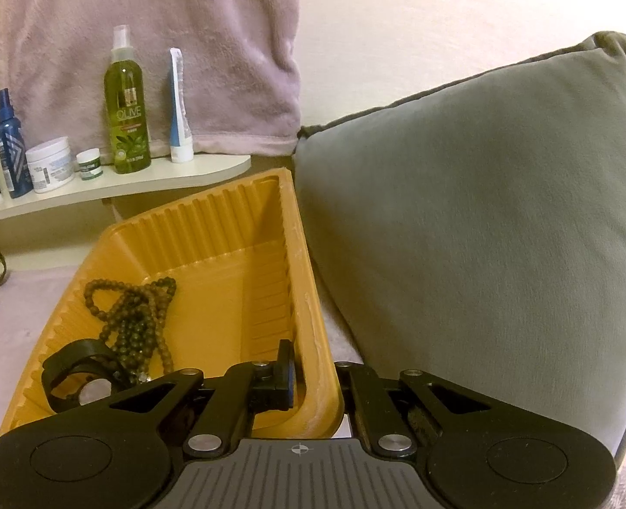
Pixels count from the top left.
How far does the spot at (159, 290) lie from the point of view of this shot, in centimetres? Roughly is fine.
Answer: 26
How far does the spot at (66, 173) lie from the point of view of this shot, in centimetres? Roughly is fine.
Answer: 30
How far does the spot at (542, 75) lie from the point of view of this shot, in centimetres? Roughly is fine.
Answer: 15
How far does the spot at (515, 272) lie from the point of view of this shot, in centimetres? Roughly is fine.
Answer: 16
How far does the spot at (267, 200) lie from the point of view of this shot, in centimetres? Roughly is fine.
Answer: 30
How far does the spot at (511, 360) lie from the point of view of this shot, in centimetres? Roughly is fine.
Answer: 16
